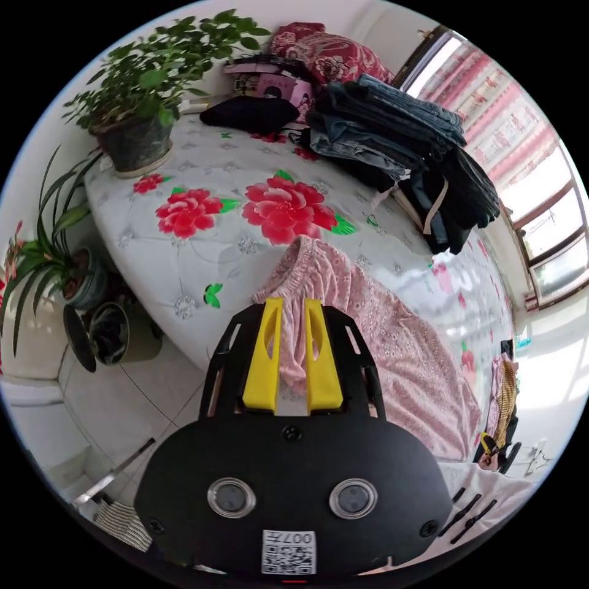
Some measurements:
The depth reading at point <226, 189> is 13.0 inches.
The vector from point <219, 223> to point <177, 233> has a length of 3.3 inches.
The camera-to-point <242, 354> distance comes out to 3.1 inches.
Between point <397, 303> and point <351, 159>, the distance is 18.2 inches.
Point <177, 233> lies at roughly 10.5 inches from the camera.
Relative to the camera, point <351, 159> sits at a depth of 16.6 inches.
